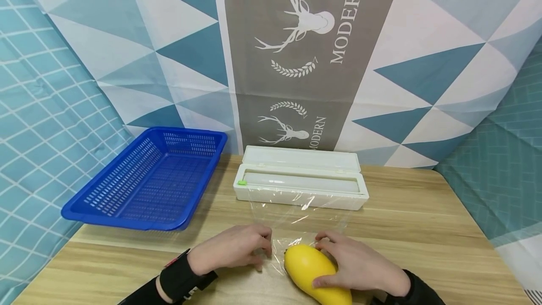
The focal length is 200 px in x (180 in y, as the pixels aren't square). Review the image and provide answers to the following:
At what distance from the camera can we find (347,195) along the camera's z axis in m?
0.488

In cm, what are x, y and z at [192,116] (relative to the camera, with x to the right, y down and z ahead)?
(-24.8, -12.0, 59.1)

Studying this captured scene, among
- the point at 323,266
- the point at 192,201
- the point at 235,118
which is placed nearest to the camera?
the point at 323,266

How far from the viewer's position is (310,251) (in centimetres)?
40.7

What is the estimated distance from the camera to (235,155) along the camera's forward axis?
0.696m

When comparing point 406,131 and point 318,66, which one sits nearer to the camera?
point 318,66

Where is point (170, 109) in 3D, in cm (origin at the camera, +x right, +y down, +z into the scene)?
(-31.5, -14.4, 59.0)

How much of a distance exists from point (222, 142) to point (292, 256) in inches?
14.80

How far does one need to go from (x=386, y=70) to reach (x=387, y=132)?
20.0 cm

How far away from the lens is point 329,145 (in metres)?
0.615

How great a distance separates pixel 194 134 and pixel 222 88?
0.726 ft

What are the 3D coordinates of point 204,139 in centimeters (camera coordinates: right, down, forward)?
(-23.2, -4.7, 64.4)

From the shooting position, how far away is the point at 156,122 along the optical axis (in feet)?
2.027

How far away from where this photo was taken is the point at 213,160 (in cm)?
53.1

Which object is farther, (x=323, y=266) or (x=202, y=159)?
(x=202, y=159)

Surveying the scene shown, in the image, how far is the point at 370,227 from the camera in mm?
500

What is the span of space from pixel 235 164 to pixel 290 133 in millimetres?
222

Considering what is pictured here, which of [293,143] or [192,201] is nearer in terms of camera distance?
[192,201]

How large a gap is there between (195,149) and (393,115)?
60.4 centimetres

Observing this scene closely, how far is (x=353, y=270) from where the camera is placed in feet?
1.075

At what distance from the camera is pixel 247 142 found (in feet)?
2.118

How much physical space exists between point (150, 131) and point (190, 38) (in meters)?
0.347

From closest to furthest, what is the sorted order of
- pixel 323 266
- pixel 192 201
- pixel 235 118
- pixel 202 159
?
pixel 323 266 < pixel 192 201 < pixel 235 118 < pixel 202 159
